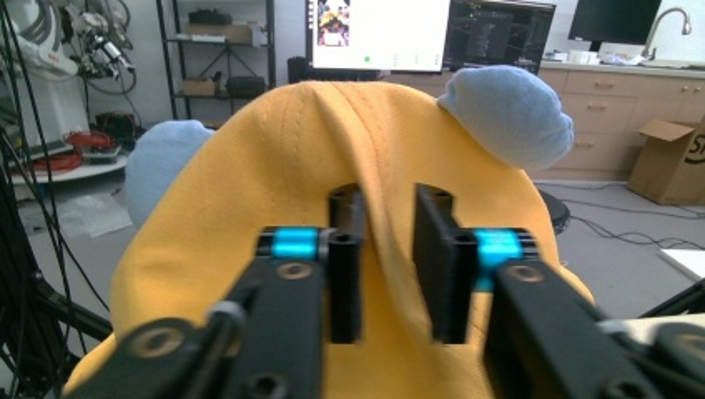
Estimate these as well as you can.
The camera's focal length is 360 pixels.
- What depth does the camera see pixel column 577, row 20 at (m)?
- 2.7 meters
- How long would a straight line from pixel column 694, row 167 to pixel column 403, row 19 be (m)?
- 2.3 meters
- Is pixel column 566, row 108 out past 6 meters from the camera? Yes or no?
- No
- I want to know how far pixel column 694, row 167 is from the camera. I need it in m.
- 2.4 meters
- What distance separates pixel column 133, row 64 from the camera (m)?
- 2.7 meters
